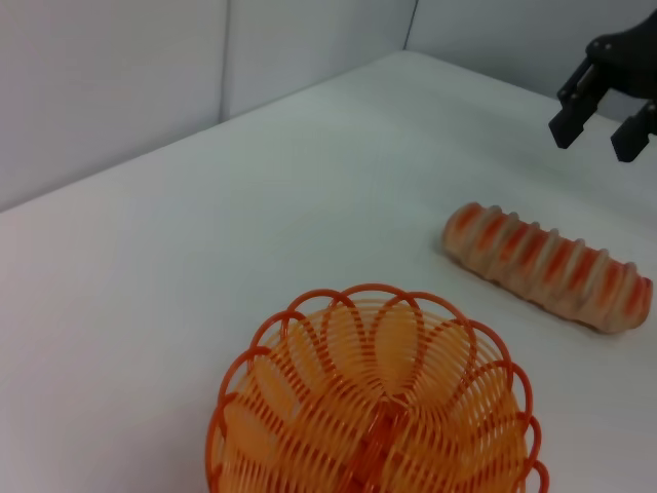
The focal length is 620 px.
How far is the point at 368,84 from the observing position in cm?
71.0

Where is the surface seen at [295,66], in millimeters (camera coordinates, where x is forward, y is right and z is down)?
(625, -26, -183)

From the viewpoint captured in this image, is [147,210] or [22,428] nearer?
[22,428]

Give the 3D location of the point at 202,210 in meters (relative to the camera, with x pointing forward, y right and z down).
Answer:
(0.440, -0.084, -0.028)

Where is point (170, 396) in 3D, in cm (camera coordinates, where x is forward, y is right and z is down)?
(30.2, -7.3, 7.1)

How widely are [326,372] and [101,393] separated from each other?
107 mm

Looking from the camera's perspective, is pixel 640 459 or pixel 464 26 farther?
pixel 464 26

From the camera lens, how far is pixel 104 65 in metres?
0.42

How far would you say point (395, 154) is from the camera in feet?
1.88

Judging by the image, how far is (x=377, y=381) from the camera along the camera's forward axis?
314 mm

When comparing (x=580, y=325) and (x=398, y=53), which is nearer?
(x=580, y=325)

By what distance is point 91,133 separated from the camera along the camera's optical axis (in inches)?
17.30

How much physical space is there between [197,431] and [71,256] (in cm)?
14.9

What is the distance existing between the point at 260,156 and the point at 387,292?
22.0 centimetres

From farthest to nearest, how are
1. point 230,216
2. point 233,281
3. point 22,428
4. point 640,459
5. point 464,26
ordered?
point 464,26 > point 230,216 > point 233,281 > point 640,459 > point 22,428

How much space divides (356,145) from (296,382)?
12.82 inches

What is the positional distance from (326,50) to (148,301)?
0.41 m

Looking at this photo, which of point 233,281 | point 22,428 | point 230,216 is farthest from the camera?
point 230,216

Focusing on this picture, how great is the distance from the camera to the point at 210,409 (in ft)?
0.99

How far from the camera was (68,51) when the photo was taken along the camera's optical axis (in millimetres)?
393

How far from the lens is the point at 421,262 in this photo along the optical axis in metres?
0.43

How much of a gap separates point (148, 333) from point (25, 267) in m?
0.09

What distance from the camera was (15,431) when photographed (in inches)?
10.76
